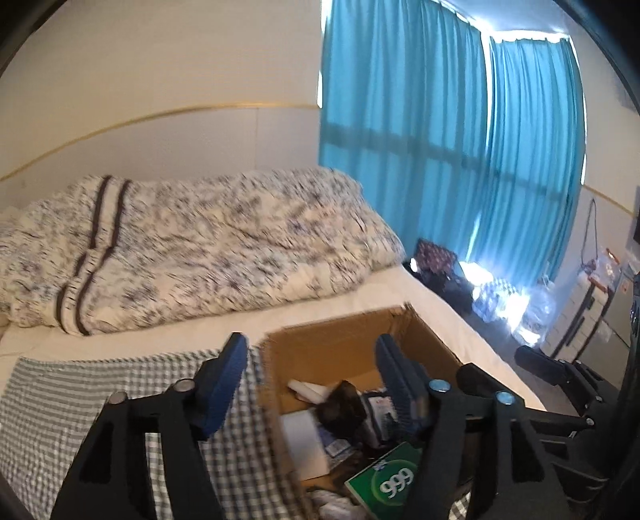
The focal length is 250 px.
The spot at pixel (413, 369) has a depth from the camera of 91 mm.
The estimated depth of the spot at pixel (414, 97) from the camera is 1210 mm.
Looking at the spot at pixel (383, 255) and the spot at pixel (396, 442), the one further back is the spot at pixel (383, 255).
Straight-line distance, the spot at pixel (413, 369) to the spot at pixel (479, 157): 2297 mm.
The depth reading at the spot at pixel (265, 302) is 569 mm.
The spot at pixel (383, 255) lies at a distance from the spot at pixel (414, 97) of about 1335 mm.
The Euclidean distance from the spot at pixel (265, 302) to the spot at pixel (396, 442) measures 417 mm.
